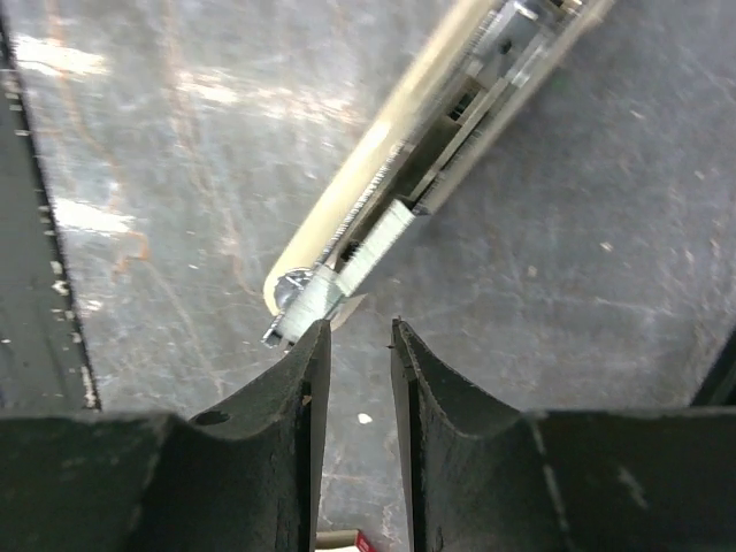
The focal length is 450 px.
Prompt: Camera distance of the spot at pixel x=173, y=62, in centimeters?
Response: Depth: 14.9 cm.

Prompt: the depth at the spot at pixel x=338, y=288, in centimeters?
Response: The spot at pixel x=338, y=288 sits about 15.1 cm away.

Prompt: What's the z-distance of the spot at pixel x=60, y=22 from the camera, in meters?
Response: I'd say 0.148 m.

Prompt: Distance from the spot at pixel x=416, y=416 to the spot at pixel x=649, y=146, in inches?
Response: ~4.5 in

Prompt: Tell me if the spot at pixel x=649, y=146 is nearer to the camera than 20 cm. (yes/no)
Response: yes

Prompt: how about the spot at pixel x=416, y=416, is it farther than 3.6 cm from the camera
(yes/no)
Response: yes

